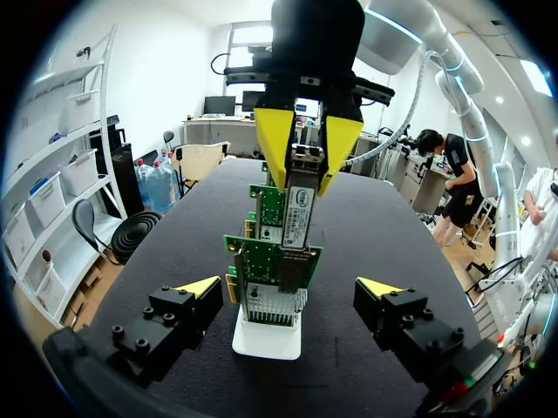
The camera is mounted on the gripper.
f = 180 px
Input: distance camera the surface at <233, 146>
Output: 294 centimeters.
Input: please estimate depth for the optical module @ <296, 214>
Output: 10 centimeters.
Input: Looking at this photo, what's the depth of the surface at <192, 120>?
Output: 216 centimeters.
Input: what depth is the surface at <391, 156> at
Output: 218 centimeters.
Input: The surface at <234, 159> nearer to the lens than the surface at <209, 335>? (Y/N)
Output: N.
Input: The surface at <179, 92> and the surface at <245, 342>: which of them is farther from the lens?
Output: The surface at <179, 92>.
